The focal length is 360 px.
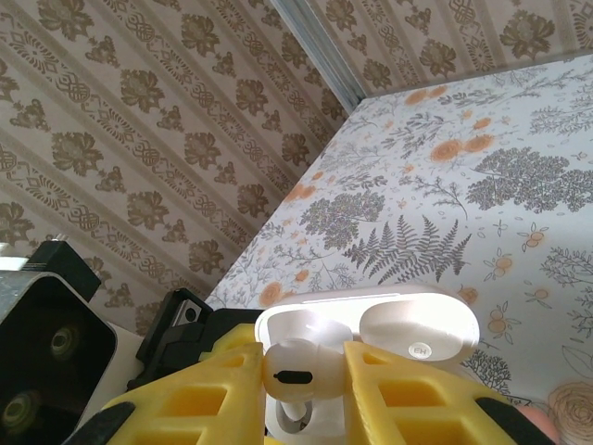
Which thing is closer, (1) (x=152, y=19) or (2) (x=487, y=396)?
(2) (x=487, y=396)

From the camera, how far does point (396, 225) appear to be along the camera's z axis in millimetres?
440

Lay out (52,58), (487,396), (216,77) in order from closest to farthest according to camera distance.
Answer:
(487,396), (52,58), (216,77)

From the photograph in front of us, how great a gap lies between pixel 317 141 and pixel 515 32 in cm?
39.7

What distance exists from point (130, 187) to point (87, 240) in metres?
0.106

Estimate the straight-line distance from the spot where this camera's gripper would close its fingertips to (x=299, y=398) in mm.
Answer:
11

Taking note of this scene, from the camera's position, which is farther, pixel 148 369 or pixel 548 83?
pixel 548 83

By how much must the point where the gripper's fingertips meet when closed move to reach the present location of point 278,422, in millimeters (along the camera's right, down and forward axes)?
(-7, 18, 2)

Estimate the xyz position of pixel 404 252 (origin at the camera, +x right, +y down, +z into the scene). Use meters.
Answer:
(0.117, 0.034, 0.403)

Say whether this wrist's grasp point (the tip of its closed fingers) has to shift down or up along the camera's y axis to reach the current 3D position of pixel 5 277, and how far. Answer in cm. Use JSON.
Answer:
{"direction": "up", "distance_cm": 1.9}

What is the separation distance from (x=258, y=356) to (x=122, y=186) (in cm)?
58.3

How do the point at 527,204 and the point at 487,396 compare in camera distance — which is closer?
the point at 487,396

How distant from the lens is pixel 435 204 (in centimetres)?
42.3

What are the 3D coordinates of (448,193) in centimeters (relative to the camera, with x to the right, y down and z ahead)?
(17.4, -3.4, 42.0)

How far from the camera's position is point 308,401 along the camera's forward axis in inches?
3.59

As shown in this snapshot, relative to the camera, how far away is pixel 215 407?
0.073 metres

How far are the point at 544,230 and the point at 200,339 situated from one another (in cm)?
31.6

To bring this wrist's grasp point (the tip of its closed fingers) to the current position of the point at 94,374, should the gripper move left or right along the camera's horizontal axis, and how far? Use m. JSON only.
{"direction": "left", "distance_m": 0.070}

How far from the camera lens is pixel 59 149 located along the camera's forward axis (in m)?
0.532

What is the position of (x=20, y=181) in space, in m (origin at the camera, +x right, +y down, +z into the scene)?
(-0.399, -0.059, 0.512)

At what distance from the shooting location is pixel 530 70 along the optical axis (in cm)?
47.0

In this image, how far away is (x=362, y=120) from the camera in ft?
2.231

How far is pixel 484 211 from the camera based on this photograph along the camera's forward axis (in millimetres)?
371

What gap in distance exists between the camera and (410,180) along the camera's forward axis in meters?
0.480

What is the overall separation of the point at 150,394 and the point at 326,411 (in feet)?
0.143

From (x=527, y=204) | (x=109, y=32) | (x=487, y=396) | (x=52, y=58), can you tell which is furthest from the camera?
(x=109, y=32)

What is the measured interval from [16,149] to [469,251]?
0.600 metres
